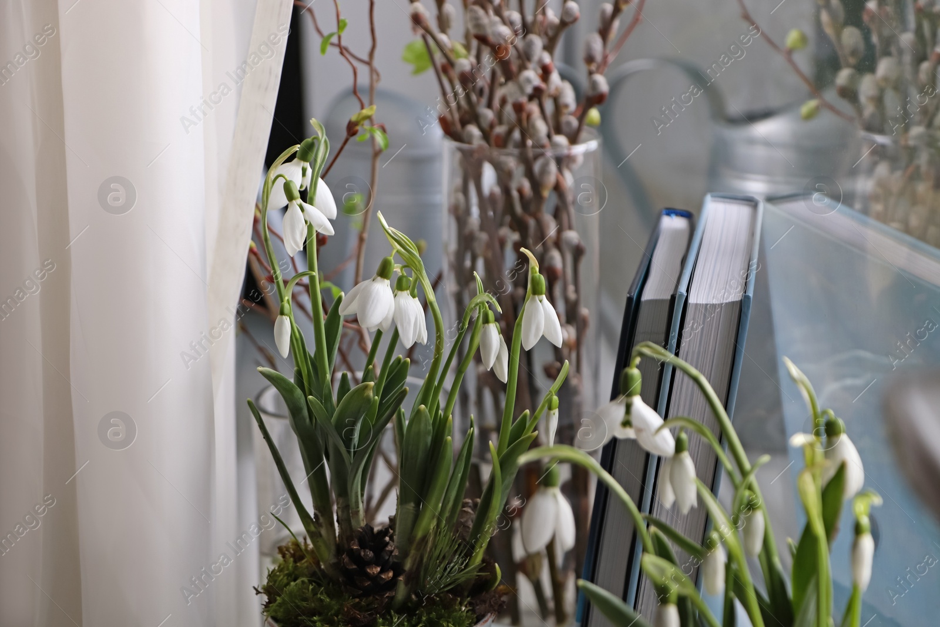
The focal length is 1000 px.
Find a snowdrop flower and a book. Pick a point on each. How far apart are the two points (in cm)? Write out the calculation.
Snowdrop flower: at (539, 313), depth ≈ 41.7 cm
Book: at (709, 348), depth ≈ 48.3 cm
Difference in the image plane ≈ 8.8 cm
Depth difference = 48.3 − 41.7 = 6.6 cm
Total distance = √(difference in the image plane² + depth difference²) = √(8.8² + 6.6²) = 11.0 cm
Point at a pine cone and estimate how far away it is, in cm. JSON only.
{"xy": [371, 563], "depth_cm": 45.8}
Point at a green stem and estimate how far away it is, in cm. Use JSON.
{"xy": [725, 431], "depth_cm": 37.3}
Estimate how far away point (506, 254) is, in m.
0.62
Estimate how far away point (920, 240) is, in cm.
54.3
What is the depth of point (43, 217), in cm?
46.8
